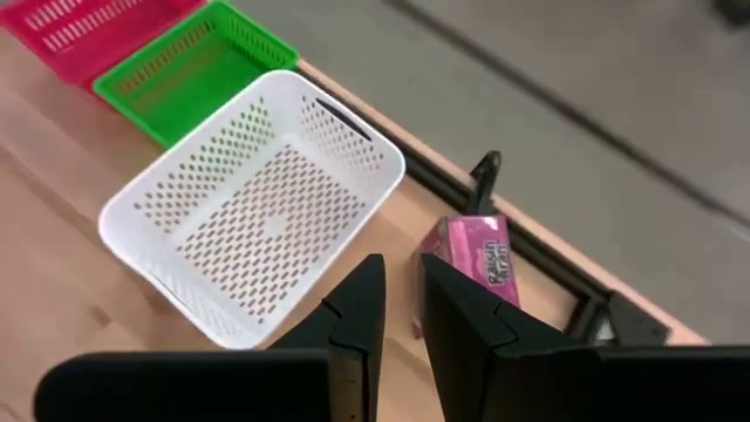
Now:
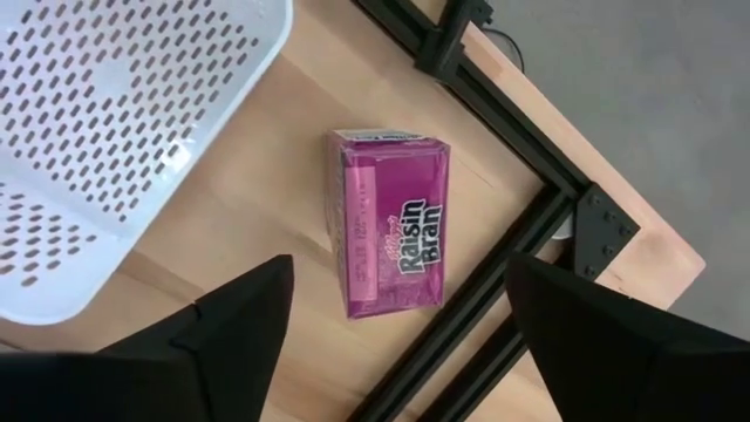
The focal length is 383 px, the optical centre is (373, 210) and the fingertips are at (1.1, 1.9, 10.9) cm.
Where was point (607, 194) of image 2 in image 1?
[629, 299]
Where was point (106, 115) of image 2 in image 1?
[273, 252]
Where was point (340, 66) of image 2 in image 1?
[415, 219]
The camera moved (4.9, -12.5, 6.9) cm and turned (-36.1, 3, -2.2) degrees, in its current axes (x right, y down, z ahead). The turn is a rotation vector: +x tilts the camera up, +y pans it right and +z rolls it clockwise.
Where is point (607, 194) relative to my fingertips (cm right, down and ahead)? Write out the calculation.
Match in image 1: (629, 299)
Lens distortion: small
Without the rotation = (629, 299) rotated by (36.1, -3, 2.2) degrees = (613, 59)
Parallax in y = 59 - 194 = -135 px
Pixels from centre = 59 - 210 = -151 px
Depth = (focal length · move down - pixels from centre · move ahead) / parallax = (383 · (-12.5) - (-151) · 6.9) / (-135) = (-4787.5 - (-1041.9)) / (-135) = -3745.6 / (-135) = 27.7 cm
Right of the camera ≈ 17.1 cm
Down from the camera ≈ -1.2 cm
From the fingertips = (right, down, depth) - fingertips = (17.1, -1.2, 27.7) - (1.1, 1.9, 10.9) = (16.0, -3.1, 16.8) cm
Would the fingertips close on that exact spot? no
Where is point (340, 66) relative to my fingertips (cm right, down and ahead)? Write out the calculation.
Match in image 1: (415, 219)
Lens distortion: small
Without the rotation = (415, 219) rotated by (36.1, -3, 2.2) degrees = (406, -53)
Parallax in y = -53 - 66 = -119 px
Pixels from centre = -53 - 210 = -263 px
Depth = (focal length · move down - pixels from centre · move ahead) / parallax = (383 · (-12.5) - (-263) · 6.9) / (-119) = (-4787.5 - (-1814.7)) / (-119) = -2972.8 / (-119) = 25.0 cm
Right of the camera = (x - centre x) · depth / focal length = (340 - 373) · 25.0 / 383 = -2.2 cm
Down from the camera = (y - centre y) · depth / focal length = (66 - 210) · 25.0 / 383 = -9.4 cm
From the fingertips = (right, down, depth) - fingertips = (-2.2, -9.4, 25.0) - (1.1, 1.9, 10.9) = (-3.3, -11.3, 14.1) cm
Would the fingertips close on that exact spot? no
